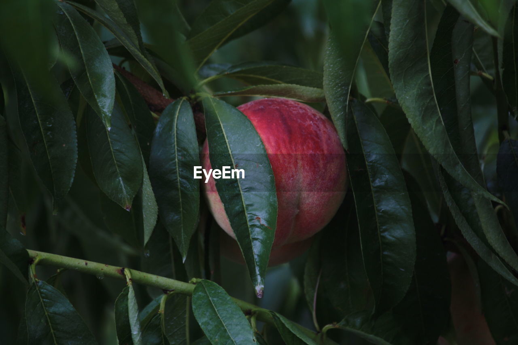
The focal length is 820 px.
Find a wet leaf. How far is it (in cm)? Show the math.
Pixel: (246, 190)
Edges: (223, 102), (262, 293)
Size in the image = √((262 − 223)² + (293 − 102)²) = 195 px
True size ≈ 8.7 cm
Distance = focal length × true size ÷ size in the image = 820 × 8.7 ÷ 195 = 36.6 cm
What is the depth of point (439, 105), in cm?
36.5
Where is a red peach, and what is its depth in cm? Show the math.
Pixel: (294, 168)
Edges: (286, 100), (287, 255)
Size in the image = √((287 − 286)² + (255 − 100)²) = 155 px
True size ≈ 7.6 cm
Distance = focal length × true size ÷ size in the image = 820 × 7.6 ÷ 155 = 40.2 cm
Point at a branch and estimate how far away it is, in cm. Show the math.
Pixel: (145, 280)
Edges: (29, 251), (317, 336)
Size in the image = √((317 − 29)² + (336 − 251)²) = 300 px
True size ≈ 13.5 cm
Distance = focal length × true size ÷ size in the image = 820 × 13.5 ÷ 300 = 36.9 cm
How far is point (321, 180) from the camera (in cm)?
39.8
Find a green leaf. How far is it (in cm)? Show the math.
Pixel: (379, 208)
Edges: (359, 101), (395, 303)
Size in the image = √((395 − 359)² + (303 − 101)²) = 205 px
True size ≈ 9.8 cm
Distance = focal length × true size ÷ size in the image = 820 × 9.8 ÷ 205 = 39.2 cm
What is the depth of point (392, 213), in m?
0.389
